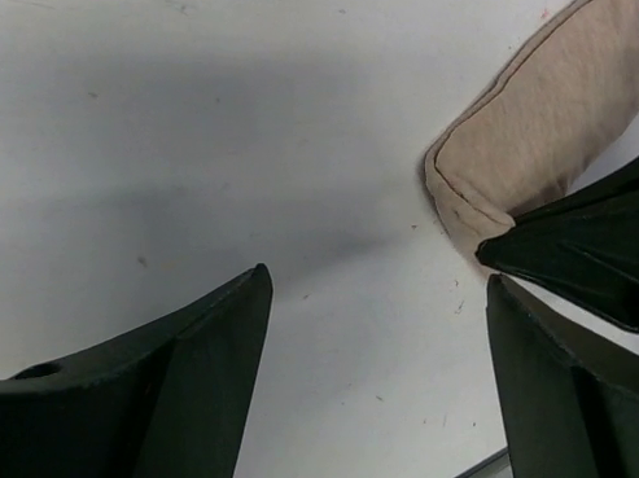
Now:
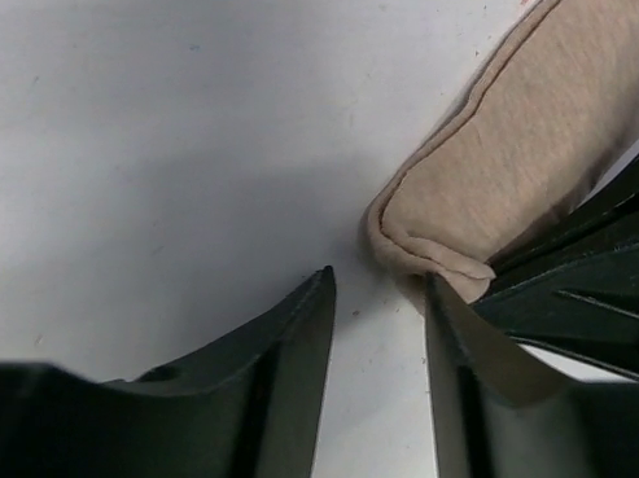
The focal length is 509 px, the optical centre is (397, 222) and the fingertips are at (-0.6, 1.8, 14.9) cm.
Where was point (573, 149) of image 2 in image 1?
[572, 132]
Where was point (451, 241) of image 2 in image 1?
[481, 187]
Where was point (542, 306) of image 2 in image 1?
[548, 254]
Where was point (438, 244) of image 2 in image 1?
[471, 186]
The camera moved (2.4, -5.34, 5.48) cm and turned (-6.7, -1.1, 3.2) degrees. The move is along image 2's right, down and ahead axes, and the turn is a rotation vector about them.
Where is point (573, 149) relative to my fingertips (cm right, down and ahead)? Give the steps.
Same point in image 1: (572, 132)
Lens distortion: small
Without the rotation = (572, 132) rotated by (6.7, 1.1, -3.2) degrees = (581, 58)
Shift in y = 58 - 149 = -91 px
Pixels from centre = 58 - 222 = -164 px
Depth = (focal length * move down - pixels from centre * move ahead) / shift = (509 * (-5.34) - (-164) * 5.48) / (-91) = (-2718.06 - (-898.72)) / (-91) = -1819.34 / (-91) = 20.0 cm
Right of the camera = (x - centre x) * depth / focal length = (573 - 397) * 20.0 / 509 = 6.9 cm
Down from the camera = (y - centre y) * depth / focal length = (149 - 222) * 20.0 / 509 = -2.9 cm
Offset = (right, down, depth) - fingertips = (6.9, -2.9, 20.0) - (-0.6, 1.8, 14.9) = (7.5, -4.7, 5.1) cm
Between the fingers? no
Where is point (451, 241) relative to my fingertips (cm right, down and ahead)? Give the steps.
Same point in image 1: (481, 187)
Lens distortion: small
Without the rotation = (481, 187) rotated by (6.7, 1.1, -3.2) degrees = (489, 121)
Shift in y = 121 - 241 = -120 px
Pixels from centre = 121 - 222 = -101 px
Depth = (focal length * move down - pixels from centre * move ahead) / shift = (509 * (-5.34) - (-101) * 5.48) / (-120) = (-2718.06 - (-553.48)) / (-120) = -2164.58 / (-120) = 18.0 cm
Right of the camera = (x - centre x) * depth / focal length = (451 - 397) * 18.0 / 509 = 1.9 cm
Down from the camera = (y - centre y) * depth / focal length = (241 - 222) * 18.0 / 509 = 0.7 cm
Offset = (right, down, depth) - fingertips = (1.9, 0.7, 18.0) - (-0.6, 1.8, 14.9) = (2.5, -1.1, 3.1) cm
Between the fingers? no
